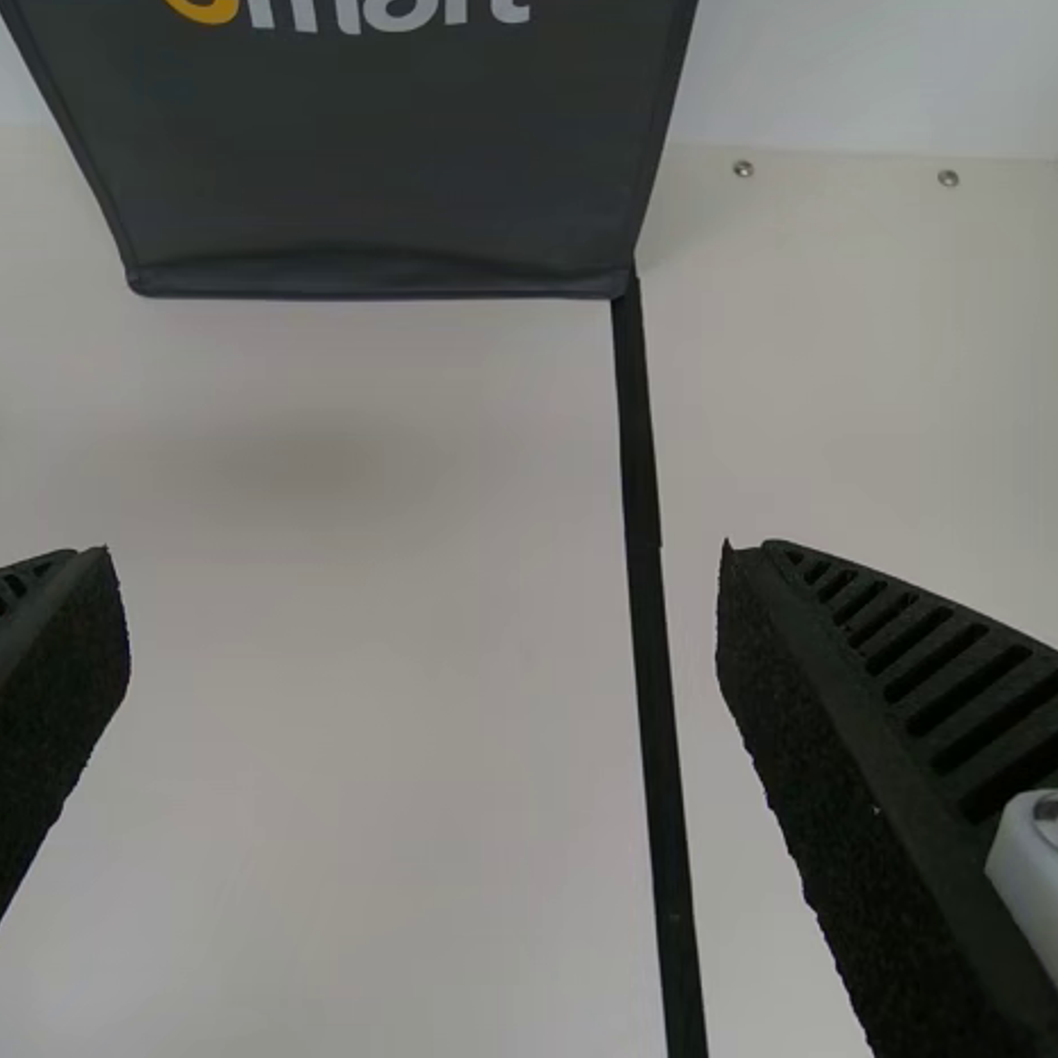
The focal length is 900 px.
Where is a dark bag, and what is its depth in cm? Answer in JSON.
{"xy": [289, 132], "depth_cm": 41.5}
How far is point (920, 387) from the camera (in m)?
0.521
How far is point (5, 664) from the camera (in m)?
0.087
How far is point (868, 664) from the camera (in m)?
0.089
